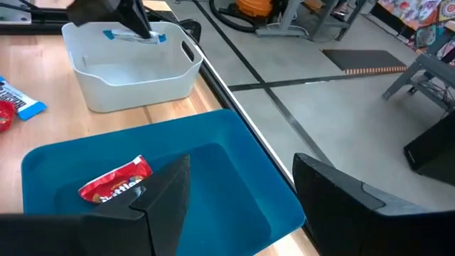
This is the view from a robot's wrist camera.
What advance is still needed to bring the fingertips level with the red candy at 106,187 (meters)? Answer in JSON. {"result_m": 0.136}
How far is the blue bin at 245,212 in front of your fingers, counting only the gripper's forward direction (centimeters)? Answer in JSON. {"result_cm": 15.9}
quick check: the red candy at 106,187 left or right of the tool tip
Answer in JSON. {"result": "left"}
